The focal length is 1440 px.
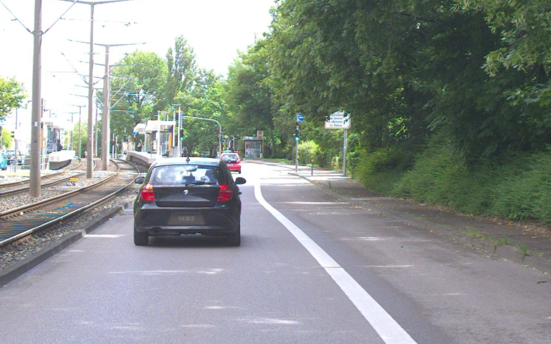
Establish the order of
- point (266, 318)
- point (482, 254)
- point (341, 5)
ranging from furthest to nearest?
point (341, 5)
point (482, 254)
point (266, 318)

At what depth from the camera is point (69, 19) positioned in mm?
47794

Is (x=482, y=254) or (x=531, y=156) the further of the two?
(x=531, y=156)

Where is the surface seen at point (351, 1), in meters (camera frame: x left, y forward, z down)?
(-1.71, 32.33, -3.79)

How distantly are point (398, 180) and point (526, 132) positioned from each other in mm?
15829

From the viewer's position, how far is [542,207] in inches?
1062

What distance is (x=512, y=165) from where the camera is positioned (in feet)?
106

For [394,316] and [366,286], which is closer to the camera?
[394,316]

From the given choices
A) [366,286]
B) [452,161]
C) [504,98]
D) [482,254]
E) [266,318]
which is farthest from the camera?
[452,161]

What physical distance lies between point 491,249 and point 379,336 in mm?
11185

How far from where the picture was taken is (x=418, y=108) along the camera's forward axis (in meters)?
56.0

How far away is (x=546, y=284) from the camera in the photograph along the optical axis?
1691cm

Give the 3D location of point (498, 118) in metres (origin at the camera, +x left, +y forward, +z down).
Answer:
(-5.42, 35.23, -1.28)

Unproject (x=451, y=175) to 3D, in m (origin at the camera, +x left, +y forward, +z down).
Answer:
(-4.77, 39.28, 0.10)

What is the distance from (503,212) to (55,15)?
21444mm

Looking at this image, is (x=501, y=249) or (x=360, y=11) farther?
(x=360, y=11)

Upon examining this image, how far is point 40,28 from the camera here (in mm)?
47746

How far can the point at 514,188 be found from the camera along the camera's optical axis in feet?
96.1

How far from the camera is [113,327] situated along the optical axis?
12.4m

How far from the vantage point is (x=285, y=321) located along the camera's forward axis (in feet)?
42.6

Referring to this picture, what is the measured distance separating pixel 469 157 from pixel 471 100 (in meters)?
3.99

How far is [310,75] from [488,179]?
13.9 metres

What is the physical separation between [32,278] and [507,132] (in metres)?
20.4
